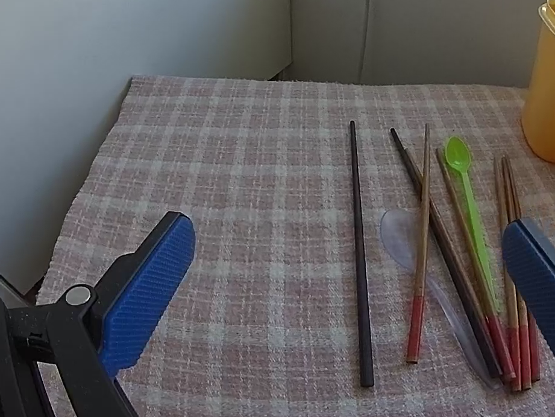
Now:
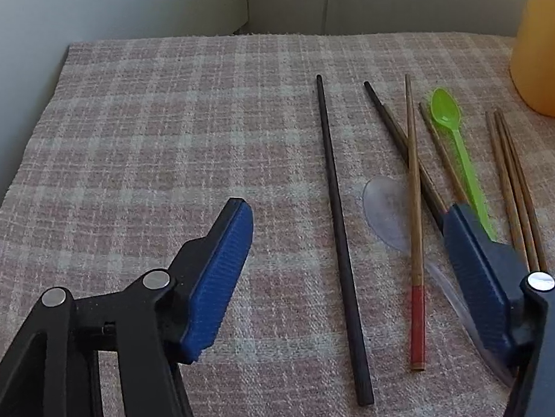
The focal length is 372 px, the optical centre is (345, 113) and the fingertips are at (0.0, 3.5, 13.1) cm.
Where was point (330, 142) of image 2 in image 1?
[358, 178]
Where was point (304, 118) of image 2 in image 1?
[337, 157]
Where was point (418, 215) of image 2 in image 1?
[424, 241]
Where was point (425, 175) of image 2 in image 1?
[434, 209]
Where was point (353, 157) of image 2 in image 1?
[376, 191]
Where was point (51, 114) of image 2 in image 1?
[116, 137]
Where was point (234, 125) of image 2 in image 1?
[278, 159]
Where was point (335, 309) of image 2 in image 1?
[351, 310]
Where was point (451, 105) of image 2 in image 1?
[464, 151]
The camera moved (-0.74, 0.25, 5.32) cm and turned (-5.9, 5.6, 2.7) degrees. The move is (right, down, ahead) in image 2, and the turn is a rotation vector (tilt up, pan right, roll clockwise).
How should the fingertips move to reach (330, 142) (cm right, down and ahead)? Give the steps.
Same point in image 1: (358, 178)
Lens distortion: small
With the camera's turn undone = (358, 178) rotated by (5.9, -5.6, -2.7) degrees = (324, 139)
Disparity in x = 324 - 330 = -6 px, too small to triangulate
Estimated depth ≈ 24.7 cm
Right of the camera = (x - centre x) × depth / focal length = (330 - 345) × 24.7 / 372 = -1.0 cm
Down from the camera = (y - centre y) × depth / focal length = (142 - 113) × 24.7 / 372 = 1.9 cm
From the fingertips = (right, down, depth) - fingertips = (-1.0, 1.9, 24.7) - (0.0, 3.5, 13.1) = (-1.0, -1.6, 11.6) cm
Would the fingertips close on that exact spot? no
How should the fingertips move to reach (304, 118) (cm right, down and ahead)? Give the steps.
Same point in image 1: (337, 157)
Lens distortion: small
With the camera's turn undone = (337, 157) rotated by (5.9, -5.6, -2.7) degrees = (302, 120)
Disparity in x = 302 - 304 = -2 px, too small to triangulate
Estimated depth ≈ 26.4 cm
Right of the camera = (x - centre x) × depth / focal length = (304 - 345) × 26.4 / 372 = -2.9 cm
Down from the camera = (y - centre y) × depth / focal length = (118 - 113) × 26.4 / 372 = 0.4 cm
From the fingertips = (right, down, depth) - fingertips = (-2.9, 0.4, 26.4) - (0.0, 3.5, 13.1) = (-2.9, -3.1, 13.3) cm
Would the fingertips close on that exact spot? no
